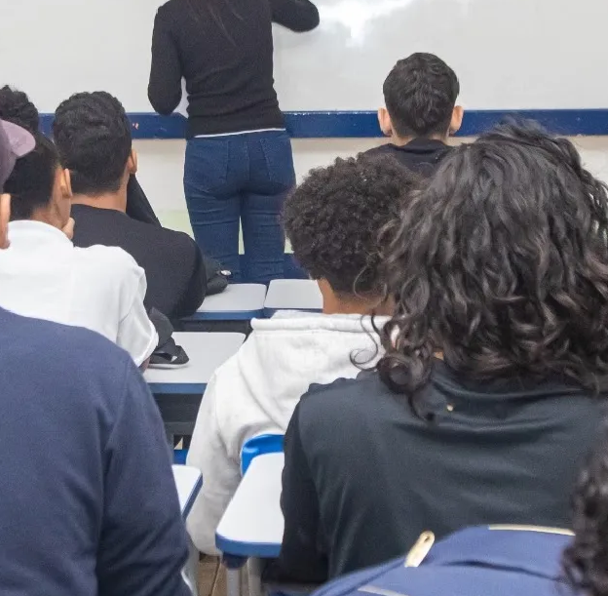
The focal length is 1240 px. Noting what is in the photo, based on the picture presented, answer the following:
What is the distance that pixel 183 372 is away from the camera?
245cm

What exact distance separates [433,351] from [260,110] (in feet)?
9.57

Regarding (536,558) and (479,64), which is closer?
(536,558)

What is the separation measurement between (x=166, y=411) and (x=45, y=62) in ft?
7.82

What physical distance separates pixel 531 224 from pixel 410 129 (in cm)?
202

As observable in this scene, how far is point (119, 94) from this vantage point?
14.8ft

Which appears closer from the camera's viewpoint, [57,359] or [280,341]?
[57,359]

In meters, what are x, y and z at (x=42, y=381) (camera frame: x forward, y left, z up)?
(1.29, 0.27, -0.09)

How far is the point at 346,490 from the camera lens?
4.50 ft

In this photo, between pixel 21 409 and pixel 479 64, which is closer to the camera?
pixel 21 409

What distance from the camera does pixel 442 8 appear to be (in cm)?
445

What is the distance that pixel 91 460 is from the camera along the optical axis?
4.33 feet

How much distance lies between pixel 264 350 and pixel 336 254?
239 mm

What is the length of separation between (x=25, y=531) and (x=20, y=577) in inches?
1.9

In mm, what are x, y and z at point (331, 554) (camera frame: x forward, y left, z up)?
(1442, -32, -299)

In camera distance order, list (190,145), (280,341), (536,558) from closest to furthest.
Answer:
(536,558), (280,341), (190,145)

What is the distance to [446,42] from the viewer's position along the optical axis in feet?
14.6

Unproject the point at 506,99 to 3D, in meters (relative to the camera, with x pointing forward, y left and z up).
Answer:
(4.50, -0.72, 0.70)

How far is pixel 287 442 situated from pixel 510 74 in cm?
328

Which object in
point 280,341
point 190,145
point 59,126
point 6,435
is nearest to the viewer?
point 6,435

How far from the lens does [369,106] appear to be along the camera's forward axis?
4.49 meters

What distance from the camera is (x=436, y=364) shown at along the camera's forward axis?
4.57 feet

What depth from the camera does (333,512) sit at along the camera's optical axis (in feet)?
4.60
